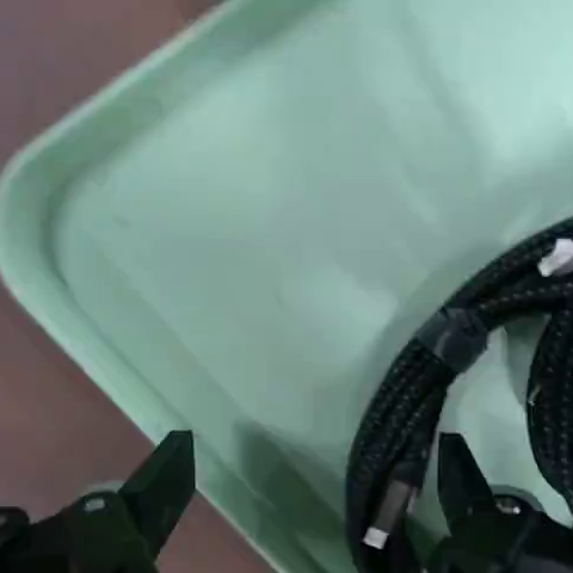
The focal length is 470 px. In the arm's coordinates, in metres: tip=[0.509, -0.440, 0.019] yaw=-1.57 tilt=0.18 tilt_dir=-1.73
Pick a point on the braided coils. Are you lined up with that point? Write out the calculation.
Braided coils: pixel (556, 358)
Spot straight below the gripper: (312, 415)
Error right in the image ≈ 0.079 m
Error up in the image ≈ 0.028 m
Image right, in the arm's axes = (cos(yaw), sin(yaw)) = (cos(-1.57), sin(-1.57)) = (0.001, -1.000)
Image up, in the arm's axes = (-sin(yaw), cos(yaw)) = (1.000, 0.001)
Move = error right × image right + error up × image up = 0.079 × (0.001, -1.000) + 0.028 × (1.000, 0.001) = (0.028, -0.079) m
Goal = tip + move = (0.509, -0.440) + (0.028, -0.079) = (0.537, -0.519) m
Distance to move = √(0.028² + (-0.079)²) = 0.084 m
Lined up (within 0.02 m)? 0.084 ≥ 0.02, so no
